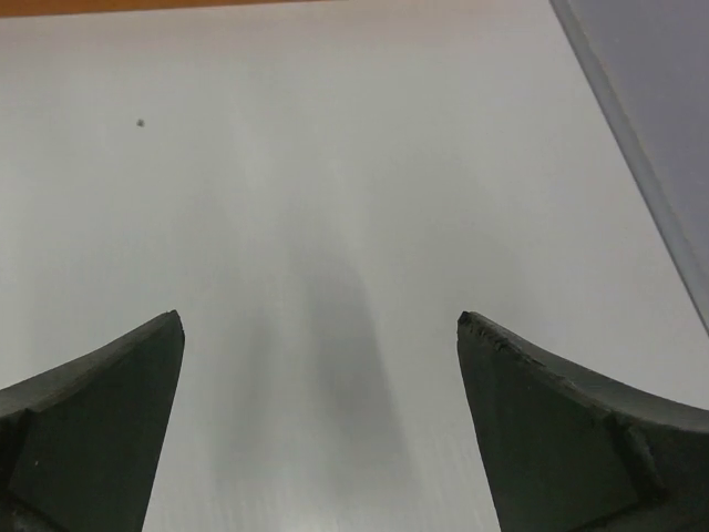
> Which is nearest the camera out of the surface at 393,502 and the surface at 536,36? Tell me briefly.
the surface at 393,502
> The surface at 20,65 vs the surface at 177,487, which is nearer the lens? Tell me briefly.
The surface at 177,487, I think.
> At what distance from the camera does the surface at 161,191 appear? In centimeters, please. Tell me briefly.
23.6 centimetres or so.
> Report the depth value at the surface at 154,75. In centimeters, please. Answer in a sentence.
The camera is 25.7 centimetres from the surface at 154,75.
